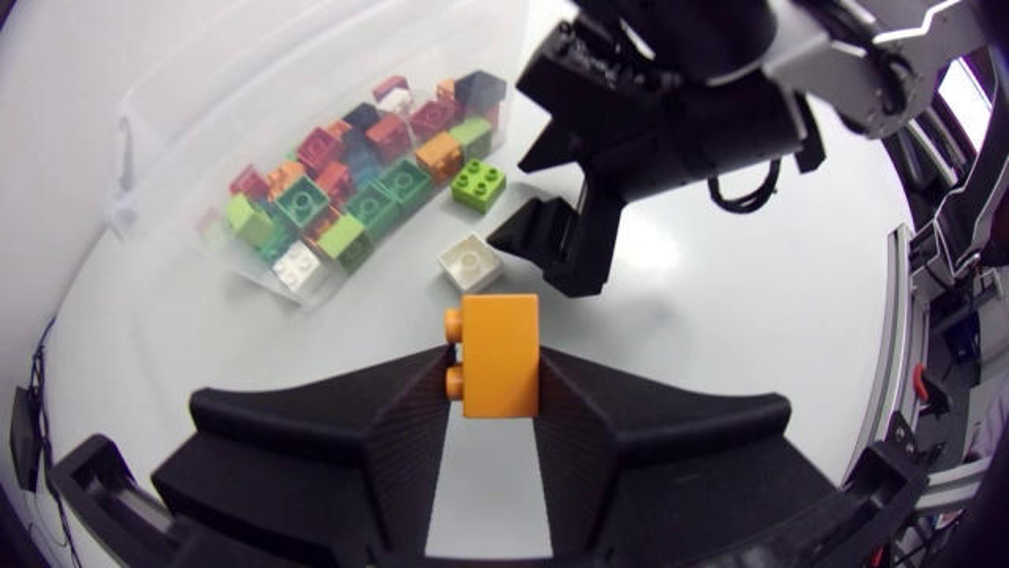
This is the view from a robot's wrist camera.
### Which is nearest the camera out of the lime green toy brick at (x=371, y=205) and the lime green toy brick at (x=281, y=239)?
lime green toy brick at (x=281, y=239)

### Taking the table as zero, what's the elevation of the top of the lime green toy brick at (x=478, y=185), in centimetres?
2.2

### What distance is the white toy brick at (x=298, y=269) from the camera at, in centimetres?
20.6

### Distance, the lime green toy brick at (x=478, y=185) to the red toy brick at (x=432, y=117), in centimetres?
6.8

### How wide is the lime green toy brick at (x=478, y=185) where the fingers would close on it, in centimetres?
3.6

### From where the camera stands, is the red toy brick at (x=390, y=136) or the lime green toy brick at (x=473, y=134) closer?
red toy brick

